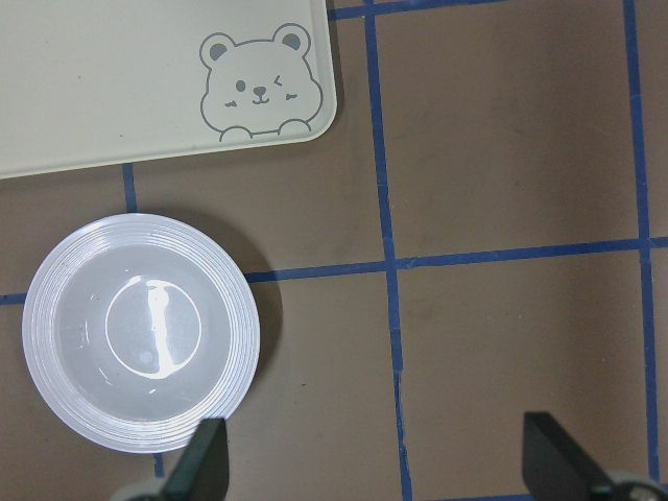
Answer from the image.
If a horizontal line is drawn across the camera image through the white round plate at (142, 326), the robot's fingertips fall below it.
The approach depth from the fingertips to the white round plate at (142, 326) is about 12.4 inches.
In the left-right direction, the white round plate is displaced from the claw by 8.0 inches left.
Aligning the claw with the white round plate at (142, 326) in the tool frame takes 8.0 inches left and 2.0 inches down.
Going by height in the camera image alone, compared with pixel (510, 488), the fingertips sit higher.
